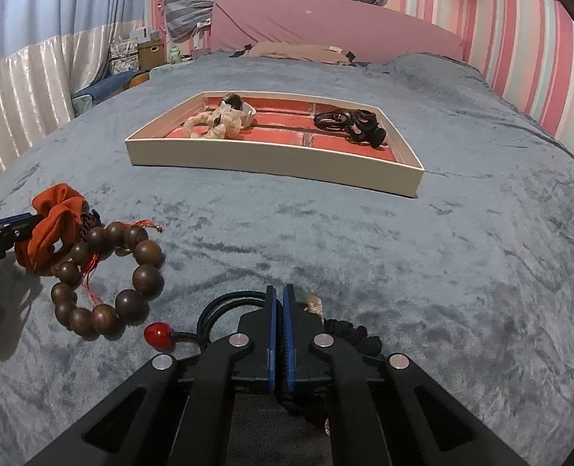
The spot at column 309, row 28 appears at a camera distance of 51.4 inches.
The depth of the spot at column 69, row 177 exceeds that of the black scrunchie at column 355, row 337 by 4.6 inches.
The red bead at column 158, row 335 lies at roughly 4.2 inches from the camera.
The distance from the camera to the cream tray at column 268, row 165 is 9.1 inches.
